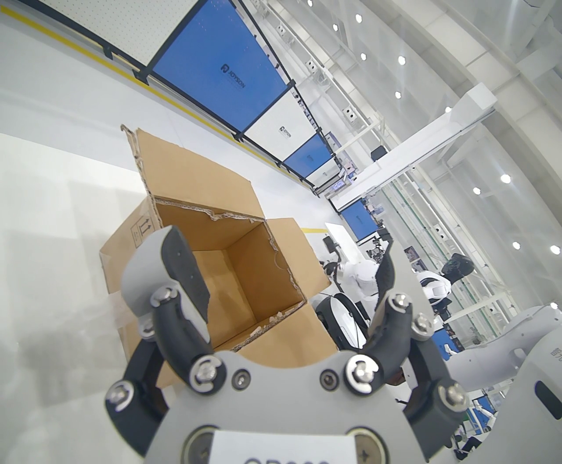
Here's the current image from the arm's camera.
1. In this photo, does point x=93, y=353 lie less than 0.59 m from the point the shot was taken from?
Yes.
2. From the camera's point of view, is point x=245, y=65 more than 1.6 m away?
Yes.
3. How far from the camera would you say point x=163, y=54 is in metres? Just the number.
1.82
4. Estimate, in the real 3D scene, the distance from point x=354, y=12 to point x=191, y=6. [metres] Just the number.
7.06
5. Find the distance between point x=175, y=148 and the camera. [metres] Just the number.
0.36
